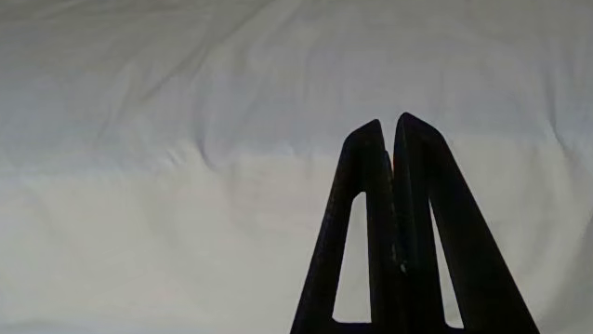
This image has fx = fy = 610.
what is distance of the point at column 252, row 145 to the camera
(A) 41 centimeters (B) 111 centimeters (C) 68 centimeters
(A)
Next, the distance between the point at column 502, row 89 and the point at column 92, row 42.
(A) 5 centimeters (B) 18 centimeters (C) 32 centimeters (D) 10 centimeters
(C)
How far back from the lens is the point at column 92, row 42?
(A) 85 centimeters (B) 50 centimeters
(B)
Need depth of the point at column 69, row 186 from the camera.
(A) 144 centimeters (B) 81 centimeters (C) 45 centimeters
(C)
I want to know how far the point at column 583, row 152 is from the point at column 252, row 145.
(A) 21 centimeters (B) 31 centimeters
(A)
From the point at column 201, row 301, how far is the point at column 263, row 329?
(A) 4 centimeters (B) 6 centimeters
(B)
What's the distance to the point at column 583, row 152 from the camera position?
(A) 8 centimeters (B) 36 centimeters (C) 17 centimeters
(B)
